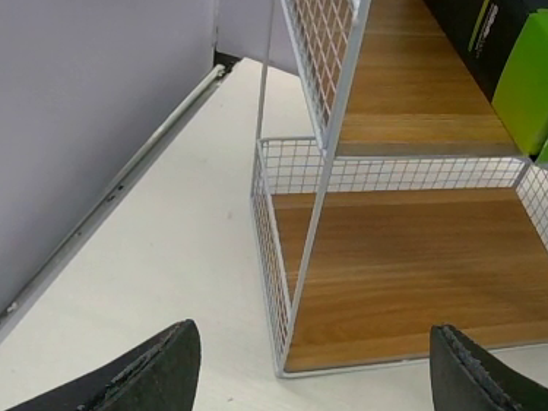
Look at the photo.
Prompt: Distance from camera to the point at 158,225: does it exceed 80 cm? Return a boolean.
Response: false

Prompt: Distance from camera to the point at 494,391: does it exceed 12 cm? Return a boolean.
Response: false

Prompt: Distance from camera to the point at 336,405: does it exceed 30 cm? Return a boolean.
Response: true

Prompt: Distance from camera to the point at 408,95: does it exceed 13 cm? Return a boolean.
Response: true

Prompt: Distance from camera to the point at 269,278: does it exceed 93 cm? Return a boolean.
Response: false

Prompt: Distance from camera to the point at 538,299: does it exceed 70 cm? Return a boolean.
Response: false

